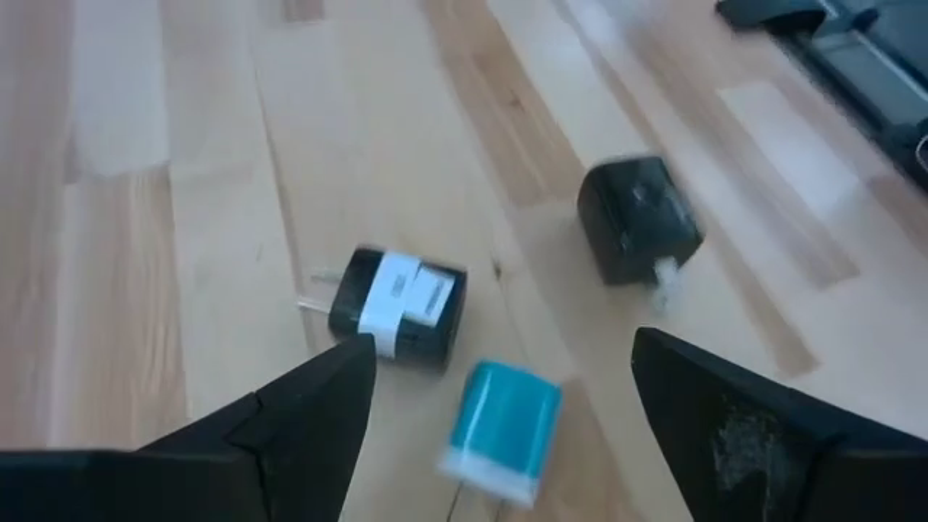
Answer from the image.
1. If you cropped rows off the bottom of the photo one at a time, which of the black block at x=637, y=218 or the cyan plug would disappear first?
The cyan plug
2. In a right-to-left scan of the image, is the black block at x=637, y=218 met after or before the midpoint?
Before
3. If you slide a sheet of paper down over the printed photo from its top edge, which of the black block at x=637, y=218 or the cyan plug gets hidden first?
The black block
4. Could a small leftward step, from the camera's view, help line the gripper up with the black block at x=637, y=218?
No
